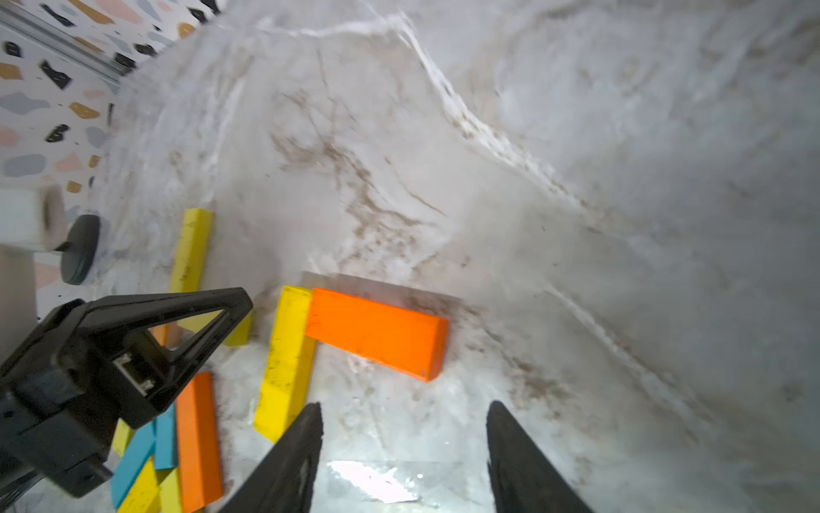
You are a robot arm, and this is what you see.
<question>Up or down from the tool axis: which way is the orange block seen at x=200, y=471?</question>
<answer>For pointing at the orange block seen at x=200, y=471, the required vertical shift in the gripper's frame is down.</answer>
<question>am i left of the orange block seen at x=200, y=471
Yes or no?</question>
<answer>No</answer>
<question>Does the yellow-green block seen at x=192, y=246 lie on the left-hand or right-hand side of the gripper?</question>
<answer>left</answer>
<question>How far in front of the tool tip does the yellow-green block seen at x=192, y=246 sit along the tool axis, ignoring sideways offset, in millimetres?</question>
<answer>Still 189 mm.</answer>
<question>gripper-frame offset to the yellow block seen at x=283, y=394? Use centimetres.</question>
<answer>The TCP reaches the yellow block seen at x=283, y=394 after a tool-frame translation of 7.7 cm left, 6.7 cm down and 6.2 cm forward.</answer>
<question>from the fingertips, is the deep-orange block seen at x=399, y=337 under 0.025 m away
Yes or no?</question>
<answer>No</answer>
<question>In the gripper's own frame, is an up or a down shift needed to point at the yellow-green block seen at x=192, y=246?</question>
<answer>In the gripper's own frame, pointing straight at the yellow-green block seen at x=192, y=246 requires the gripper to move down.</answer>
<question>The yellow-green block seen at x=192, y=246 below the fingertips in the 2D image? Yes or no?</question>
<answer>No.</answer>
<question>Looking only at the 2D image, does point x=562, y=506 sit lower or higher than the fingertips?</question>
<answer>Point x=562, y=506 is lower in the 2D image.</answer>
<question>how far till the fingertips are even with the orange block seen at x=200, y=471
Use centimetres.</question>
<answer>Still 5.9 cm.</answer>
